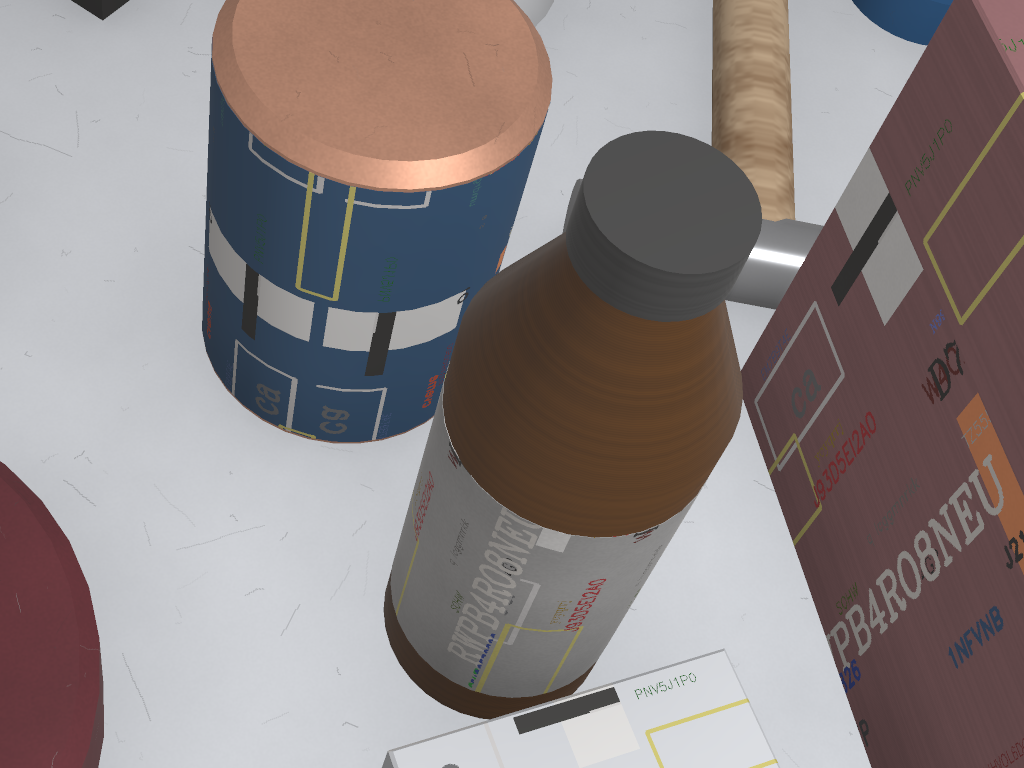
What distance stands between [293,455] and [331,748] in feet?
0.259

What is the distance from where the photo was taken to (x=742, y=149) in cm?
44.7

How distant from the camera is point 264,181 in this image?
31.5 centimetres

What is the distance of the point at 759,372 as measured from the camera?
413 mm

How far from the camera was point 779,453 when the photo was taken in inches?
15.96

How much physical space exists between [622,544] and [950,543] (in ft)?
0.283

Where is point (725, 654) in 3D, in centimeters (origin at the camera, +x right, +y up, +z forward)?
(5.0, -6.3, 34.9)

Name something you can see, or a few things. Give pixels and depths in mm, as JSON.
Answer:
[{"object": "bottle", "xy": [574, 430], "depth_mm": 261}]

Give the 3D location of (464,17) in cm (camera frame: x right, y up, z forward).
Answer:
(-1.0, 8.1, 33.0)

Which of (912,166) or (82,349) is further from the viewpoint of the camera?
(82,349)

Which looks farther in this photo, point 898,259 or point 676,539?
point 676,539

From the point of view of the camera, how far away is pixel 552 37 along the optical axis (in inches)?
19.37

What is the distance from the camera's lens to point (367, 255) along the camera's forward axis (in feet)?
1.058

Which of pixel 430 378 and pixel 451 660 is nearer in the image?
pixel 451 660

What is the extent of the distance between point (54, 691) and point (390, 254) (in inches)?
4.51

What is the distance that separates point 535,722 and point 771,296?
157 mm

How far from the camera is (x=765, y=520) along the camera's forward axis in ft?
1.329

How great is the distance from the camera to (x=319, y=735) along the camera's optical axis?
1.146 feet
